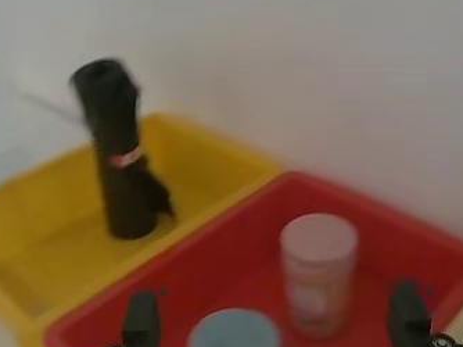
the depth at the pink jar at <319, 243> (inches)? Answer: About 14.2 inches from the camera.
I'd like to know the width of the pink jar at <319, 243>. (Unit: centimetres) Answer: 4.4 centimetres, roughly.
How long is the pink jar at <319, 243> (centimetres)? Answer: I'd put the pink jar at <319, 243> at 8.9 centimetres.
